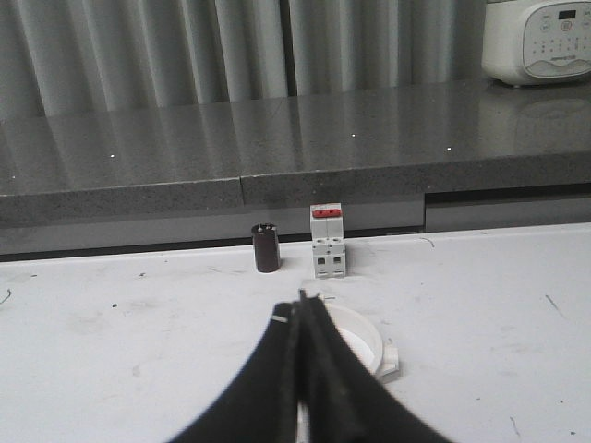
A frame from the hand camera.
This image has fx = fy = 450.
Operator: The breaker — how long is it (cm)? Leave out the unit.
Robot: 8.1
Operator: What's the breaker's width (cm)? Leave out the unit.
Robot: 3.5
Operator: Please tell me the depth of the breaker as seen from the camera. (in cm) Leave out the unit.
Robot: 50.0
